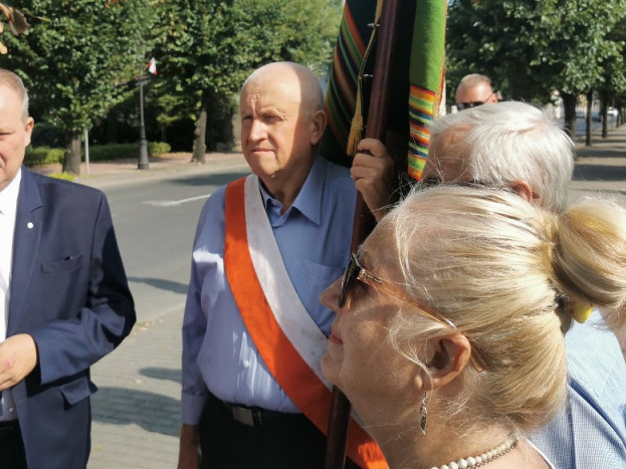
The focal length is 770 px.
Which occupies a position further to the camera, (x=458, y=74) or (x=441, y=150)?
(x=458, y=74)

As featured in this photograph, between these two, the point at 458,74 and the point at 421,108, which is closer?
the point at 421,108

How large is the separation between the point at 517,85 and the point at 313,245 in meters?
16.8

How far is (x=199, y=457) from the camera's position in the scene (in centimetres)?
265

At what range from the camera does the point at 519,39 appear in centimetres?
1700

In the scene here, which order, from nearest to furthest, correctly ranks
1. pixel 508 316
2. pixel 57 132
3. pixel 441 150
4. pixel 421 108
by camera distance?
pixel 508 316
pixel 421 108
pixel 441 150
pixel 57 132

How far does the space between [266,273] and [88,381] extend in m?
0.92

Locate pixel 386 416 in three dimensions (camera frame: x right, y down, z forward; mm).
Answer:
(127, 317, 1379)

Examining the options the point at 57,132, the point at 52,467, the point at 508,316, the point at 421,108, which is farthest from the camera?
the point at 57,132

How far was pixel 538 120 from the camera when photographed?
2.28m

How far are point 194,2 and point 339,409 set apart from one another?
1030 inches

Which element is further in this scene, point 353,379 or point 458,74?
point 458,74

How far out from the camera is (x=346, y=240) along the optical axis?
8.00 ft

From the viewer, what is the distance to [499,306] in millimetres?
1255

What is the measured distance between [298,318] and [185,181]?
21831 mm

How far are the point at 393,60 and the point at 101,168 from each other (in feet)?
89.6

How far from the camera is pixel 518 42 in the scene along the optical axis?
1710 centimetres

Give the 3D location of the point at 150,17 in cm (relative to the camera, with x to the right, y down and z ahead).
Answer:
(-473, -631, 2173)

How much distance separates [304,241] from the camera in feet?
7.98

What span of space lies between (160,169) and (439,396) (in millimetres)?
27212

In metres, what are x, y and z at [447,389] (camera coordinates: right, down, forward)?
(0.22, 0.25, 1.31)

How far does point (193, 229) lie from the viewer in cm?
1368

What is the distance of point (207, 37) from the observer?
86.9ft
